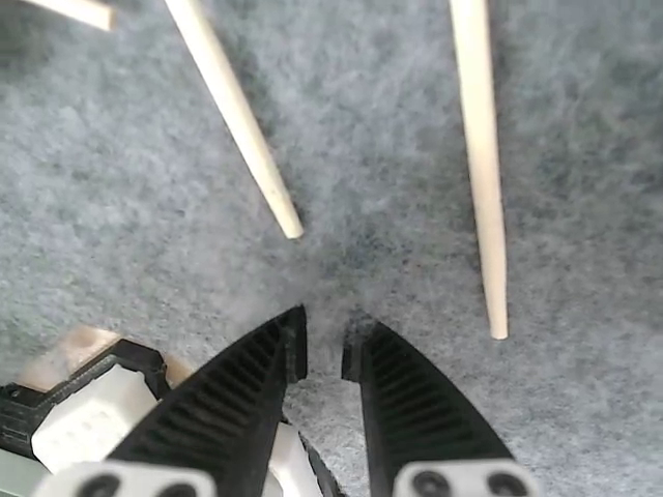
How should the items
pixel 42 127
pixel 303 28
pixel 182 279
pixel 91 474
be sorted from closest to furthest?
pixel 91 474, pixel 303 28, pixel 42 127, pixel 182 279

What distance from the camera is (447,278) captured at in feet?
0.396

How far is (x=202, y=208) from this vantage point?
12.1cm

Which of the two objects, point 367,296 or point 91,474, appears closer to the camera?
point 91,474

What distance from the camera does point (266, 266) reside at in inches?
5.07

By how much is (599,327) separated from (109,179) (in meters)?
0.133

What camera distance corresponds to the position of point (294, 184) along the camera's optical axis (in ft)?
0.367

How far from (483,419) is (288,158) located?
6.9 cm

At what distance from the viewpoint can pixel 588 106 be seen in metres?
0.092

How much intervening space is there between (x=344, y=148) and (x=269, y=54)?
2.5 centimetres

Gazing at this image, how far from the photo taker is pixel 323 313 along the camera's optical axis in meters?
0.135

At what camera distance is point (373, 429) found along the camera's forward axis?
0.095 meters

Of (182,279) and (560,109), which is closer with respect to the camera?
(560,109)

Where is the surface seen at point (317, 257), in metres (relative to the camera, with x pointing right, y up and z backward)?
(-0.006, -0.002, -0.124)

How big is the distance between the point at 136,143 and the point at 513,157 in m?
0.087

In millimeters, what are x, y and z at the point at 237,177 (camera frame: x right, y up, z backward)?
(-25, 17, -114)

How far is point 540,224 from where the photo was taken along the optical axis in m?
0.108

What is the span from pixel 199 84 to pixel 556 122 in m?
0.075

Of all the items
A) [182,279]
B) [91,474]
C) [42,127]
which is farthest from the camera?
[182,279]

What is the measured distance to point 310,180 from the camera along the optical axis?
0.110 m

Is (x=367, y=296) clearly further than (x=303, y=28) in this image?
Yes

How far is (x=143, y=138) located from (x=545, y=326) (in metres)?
0.113

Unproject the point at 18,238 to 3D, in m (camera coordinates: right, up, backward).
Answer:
(-0.095, 0.003, -0.138)
